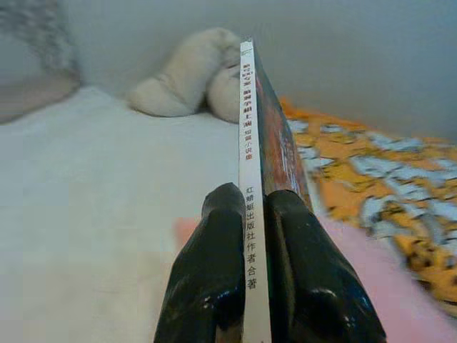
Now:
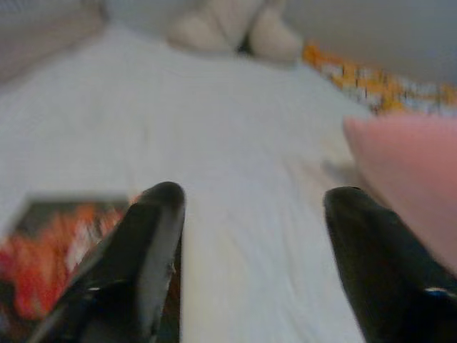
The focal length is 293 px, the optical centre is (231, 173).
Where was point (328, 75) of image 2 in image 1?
hidden
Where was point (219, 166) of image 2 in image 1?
[35, 272]
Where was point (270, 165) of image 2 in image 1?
[107, 267]
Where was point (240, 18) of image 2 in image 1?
[192, 80]
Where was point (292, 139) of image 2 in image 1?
[170, 225]
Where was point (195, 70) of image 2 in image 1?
[128, 137]
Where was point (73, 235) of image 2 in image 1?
out of view
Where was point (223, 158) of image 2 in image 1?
[51, 259]
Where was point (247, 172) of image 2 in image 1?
[64, 279]
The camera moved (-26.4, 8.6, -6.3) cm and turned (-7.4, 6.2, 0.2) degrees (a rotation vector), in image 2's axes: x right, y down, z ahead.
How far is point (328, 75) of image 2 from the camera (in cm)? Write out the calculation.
Same point in image 1: hidden, so can't triangulate
Estimated depth ≈ 102.9 cm
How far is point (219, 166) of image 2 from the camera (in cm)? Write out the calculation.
Same point in image 1: (35, 272)
Lens distortion: small
Without the rotation = (35, 272) rotated by (7.4, -6.2, -0.2) degrees = (-6, 238)
Disparity in x = -6 - 219 = -225 px
Pixels from centre = -6 - 231 = -237 px
Depth = (focal length * move right - pixels from centre * move ahead) / disparity = (293 * (-26.4) - (-237) * (-6.3)) / (-225) = (-7735.2 - 1493.1) / (-225) = -9228.3 / (-225) = 41.0 cm
